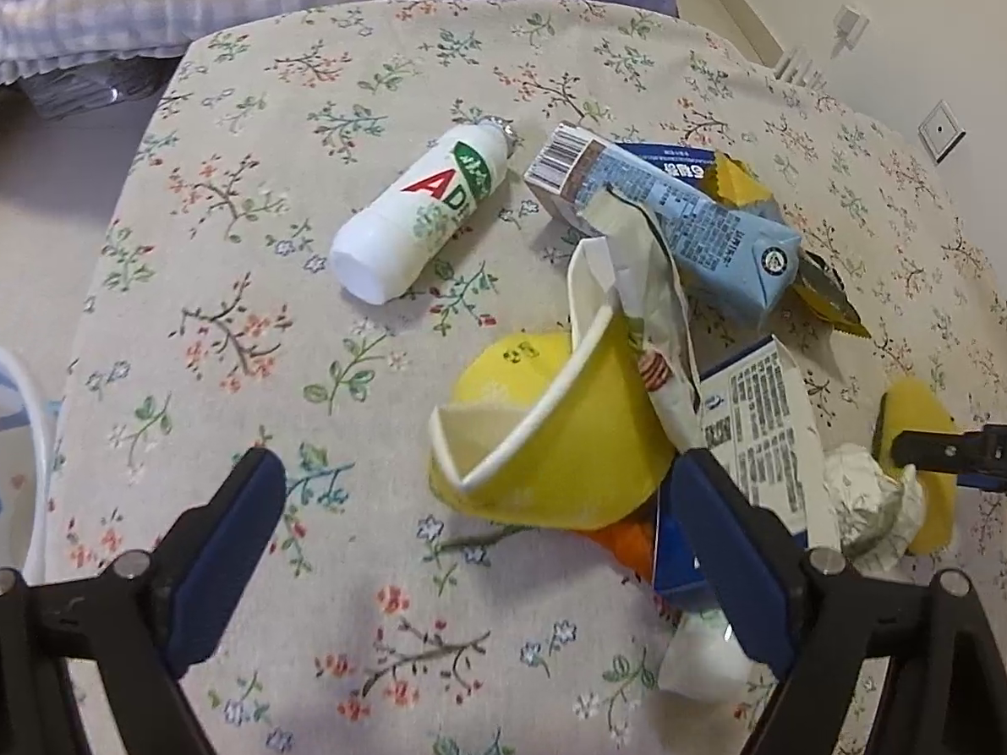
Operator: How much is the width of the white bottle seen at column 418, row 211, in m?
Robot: 0.035 meters
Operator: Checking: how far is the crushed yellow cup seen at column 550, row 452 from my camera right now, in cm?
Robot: 12.2 centimeters
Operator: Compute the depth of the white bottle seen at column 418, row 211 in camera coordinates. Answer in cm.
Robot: 20.9 centimeters
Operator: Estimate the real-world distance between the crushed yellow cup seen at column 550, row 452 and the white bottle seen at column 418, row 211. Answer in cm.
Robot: 12.3 centimeters
